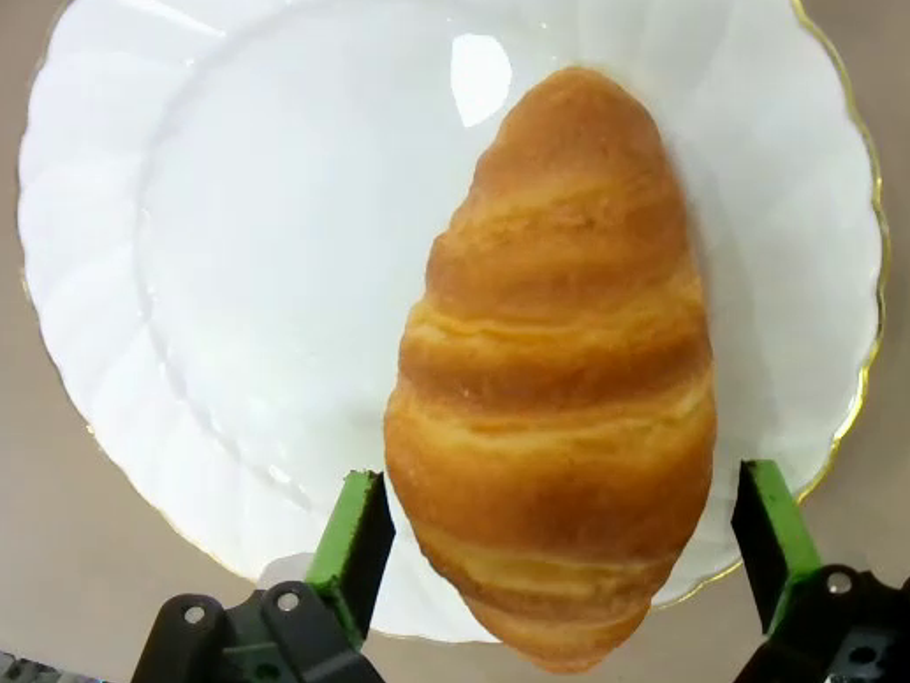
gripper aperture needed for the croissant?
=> 6.0 cm
